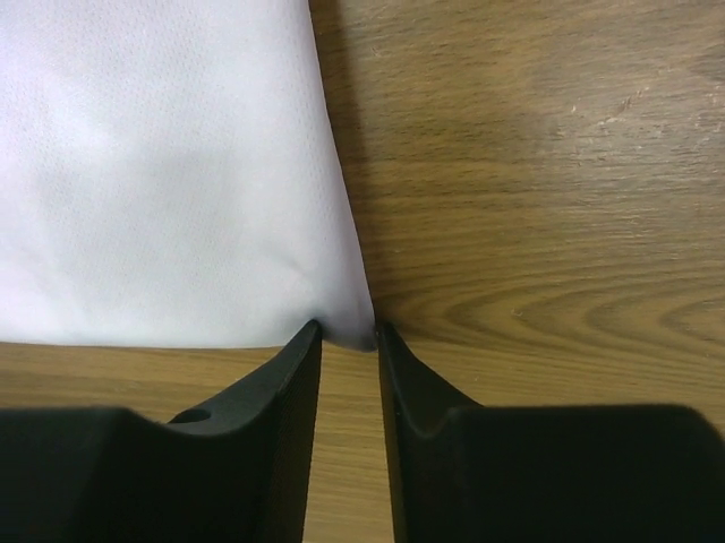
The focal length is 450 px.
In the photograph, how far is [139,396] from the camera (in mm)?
209

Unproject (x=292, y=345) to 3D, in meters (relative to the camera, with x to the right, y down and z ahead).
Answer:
(-0.020, 0.020, 0.122)

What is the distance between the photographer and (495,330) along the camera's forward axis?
140 millimetres

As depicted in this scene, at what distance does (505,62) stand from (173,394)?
0.615 feet

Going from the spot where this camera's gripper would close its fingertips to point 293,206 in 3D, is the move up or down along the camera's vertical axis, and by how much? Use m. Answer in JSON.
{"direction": "up", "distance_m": 0.038}

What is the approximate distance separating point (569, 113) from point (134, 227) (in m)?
0.12

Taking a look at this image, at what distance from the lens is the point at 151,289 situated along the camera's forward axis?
0.481 feet

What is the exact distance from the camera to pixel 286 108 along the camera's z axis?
0.11 meters

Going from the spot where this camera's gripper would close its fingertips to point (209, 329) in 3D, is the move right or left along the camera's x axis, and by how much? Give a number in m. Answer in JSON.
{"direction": "left", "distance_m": 0.048}

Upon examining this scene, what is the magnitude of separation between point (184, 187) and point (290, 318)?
0.05 metres

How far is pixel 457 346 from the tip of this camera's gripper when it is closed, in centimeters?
3.7

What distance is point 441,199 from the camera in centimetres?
11.8

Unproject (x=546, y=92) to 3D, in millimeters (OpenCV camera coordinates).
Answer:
(40, -41, 98)

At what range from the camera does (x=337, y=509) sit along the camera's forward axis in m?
0.23

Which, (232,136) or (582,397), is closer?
(232,136)

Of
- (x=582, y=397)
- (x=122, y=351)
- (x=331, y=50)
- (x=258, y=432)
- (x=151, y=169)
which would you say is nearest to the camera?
(x=258, y=432)

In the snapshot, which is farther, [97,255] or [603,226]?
[97,255]

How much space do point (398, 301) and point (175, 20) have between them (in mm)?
95

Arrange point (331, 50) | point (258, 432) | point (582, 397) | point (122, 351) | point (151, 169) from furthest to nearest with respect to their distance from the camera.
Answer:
point (122, 351) > point (582, 397) > point (151, 169) > point (331, 50) > point (258, 432)

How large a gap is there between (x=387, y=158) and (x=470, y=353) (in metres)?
0.07

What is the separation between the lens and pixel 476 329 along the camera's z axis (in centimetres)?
14.2

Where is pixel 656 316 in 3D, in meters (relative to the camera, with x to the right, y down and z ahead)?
(0.082, 0.012, 0.125)

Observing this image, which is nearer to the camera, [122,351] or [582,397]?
[582,397]

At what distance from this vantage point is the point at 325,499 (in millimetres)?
228

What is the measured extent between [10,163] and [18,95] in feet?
0.07

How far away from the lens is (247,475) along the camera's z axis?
0.198ft

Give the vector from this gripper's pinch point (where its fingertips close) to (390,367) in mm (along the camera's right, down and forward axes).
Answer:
(12, 2, -46)
